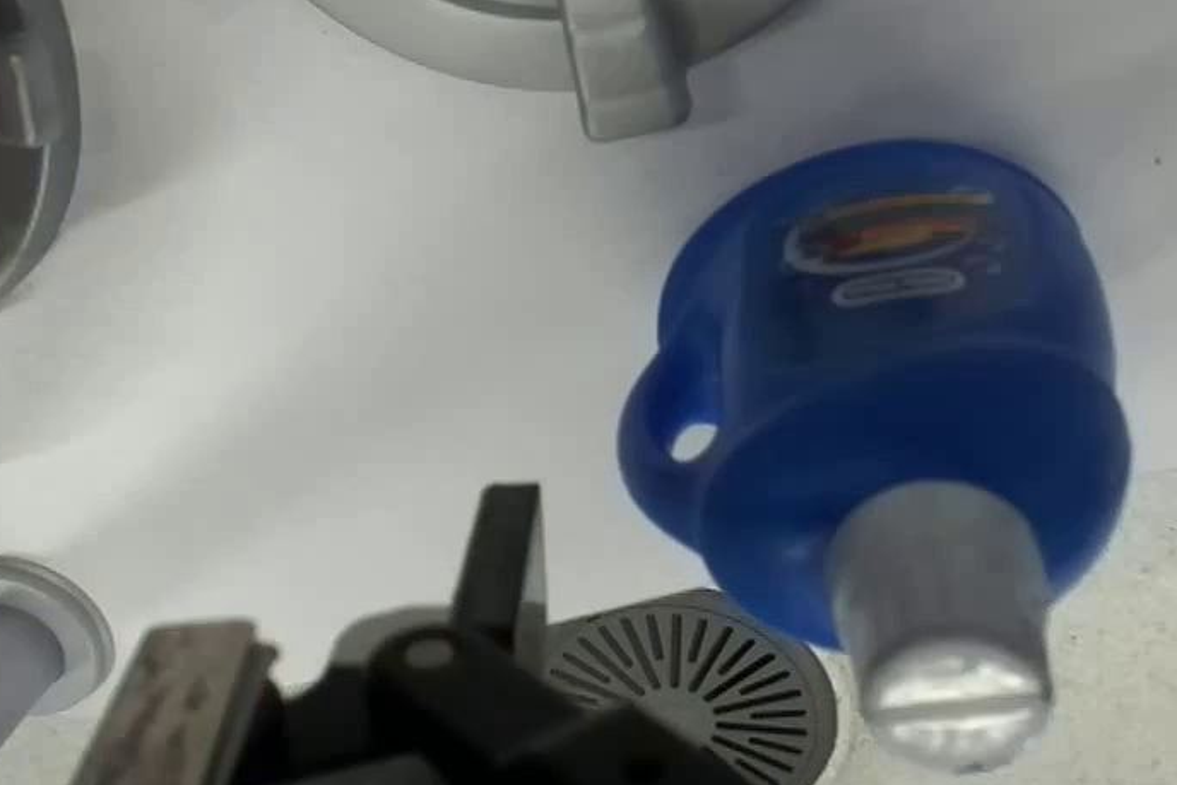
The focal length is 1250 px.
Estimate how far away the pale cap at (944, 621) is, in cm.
13.0
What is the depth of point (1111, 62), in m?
0.21
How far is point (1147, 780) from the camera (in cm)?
84.0
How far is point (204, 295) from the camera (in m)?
0.26
